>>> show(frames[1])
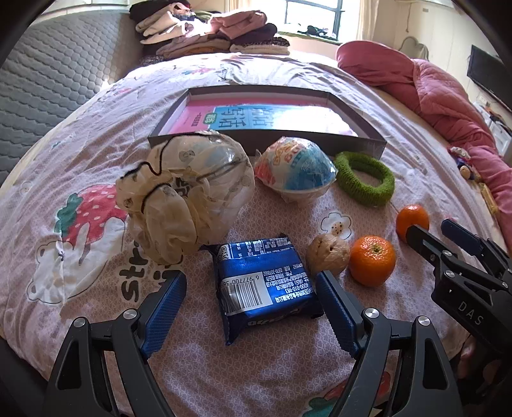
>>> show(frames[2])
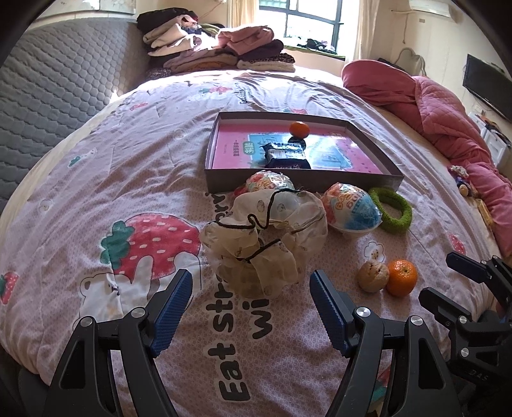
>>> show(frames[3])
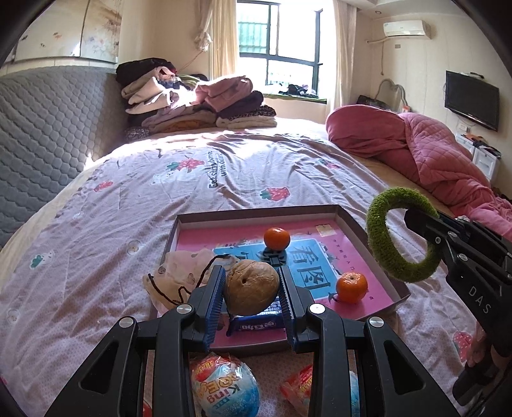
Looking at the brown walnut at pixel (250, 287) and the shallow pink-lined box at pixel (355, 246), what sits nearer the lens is the brown walnut.
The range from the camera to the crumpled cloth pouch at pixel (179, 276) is 6 inches.
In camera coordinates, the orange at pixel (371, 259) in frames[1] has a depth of 5 inches.
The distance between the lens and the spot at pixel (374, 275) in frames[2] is 6 inches.
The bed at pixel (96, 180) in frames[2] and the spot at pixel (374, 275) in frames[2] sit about 16 inches from each other.
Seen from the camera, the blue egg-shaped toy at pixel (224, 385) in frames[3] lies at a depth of 4 inches.
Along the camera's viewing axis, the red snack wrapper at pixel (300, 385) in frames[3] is 4 inches out.
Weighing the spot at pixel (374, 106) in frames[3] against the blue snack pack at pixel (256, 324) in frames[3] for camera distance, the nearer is the blue snack pack at pixel (256, 324) in frames[3].
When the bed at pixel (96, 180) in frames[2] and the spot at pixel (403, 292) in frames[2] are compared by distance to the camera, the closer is the spot at pixel (403, 292) in frames[2].
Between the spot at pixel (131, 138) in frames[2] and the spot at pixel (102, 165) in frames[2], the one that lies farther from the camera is the spot at pixel (131, 138) in frames[2].
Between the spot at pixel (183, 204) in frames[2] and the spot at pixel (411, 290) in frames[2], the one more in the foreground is the spot at pixel (411, 290) in frames[2].
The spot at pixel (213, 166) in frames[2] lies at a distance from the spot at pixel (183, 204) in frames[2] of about 3 inches.
